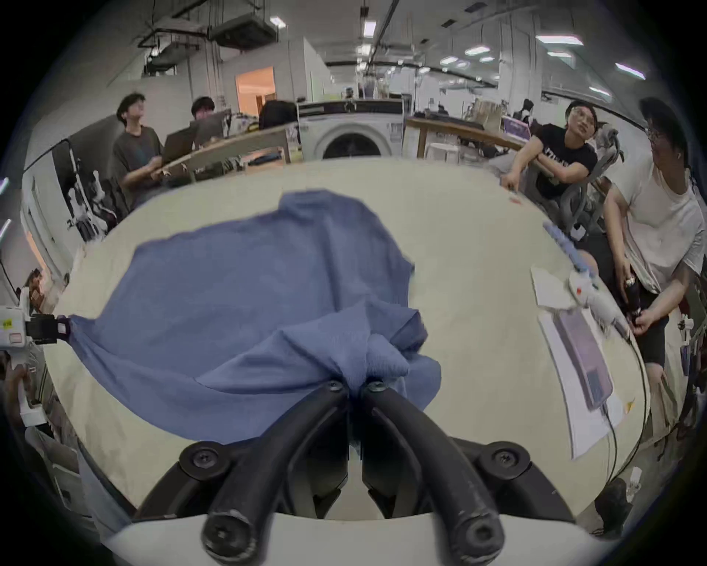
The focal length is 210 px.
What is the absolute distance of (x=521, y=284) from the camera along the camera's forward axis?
0.273 meters

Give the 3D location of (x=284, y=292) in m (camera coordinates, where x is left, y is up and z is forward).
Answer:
(0.093, -0.013, 0.272)

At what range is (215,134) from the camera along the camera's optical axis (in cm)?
99.9

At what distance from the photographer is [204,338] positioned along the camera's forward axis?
0.721 feet

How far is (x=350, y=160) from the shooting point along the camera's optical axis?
2.648ft

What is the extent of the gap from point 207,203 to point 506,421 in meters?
0.891

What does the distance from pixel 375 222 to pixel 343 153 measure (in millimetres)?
987

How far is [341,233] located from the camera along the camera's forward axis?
333mm

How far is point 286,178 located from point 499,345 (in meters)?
0.764

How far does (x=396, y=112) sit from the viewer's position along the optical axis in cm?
88.3

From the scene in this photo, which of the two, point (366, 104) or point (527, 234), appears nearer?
point (527, 234)

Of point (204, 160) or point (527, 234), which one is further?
point (204, 160)

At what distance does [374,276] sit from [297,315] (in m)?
0.112

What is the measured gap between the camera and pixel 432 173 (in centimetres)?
67.0

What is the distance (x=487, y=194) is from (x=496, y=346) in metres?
0.556

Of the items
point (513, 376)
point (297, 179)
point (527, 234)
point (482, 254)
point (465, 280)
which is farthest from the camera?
point (297, 179)

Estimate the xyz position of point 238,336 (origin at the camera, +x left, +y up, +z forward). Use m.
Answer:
(0.140, -0.064, 0.225)

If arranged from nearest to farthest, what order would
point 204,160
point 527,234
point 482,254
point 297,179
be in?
point 482,254
point 527,234
point 297,179
point 204,160

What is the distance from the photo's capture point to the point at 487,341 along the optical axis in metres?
0.213

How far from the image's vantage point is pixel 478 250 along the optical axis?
1.092 ft

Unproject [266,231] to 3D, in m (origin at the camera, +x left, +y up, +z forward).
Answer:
(0.164, 0.097, 0.366)

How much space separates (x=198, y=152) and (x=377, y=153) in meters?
1.047
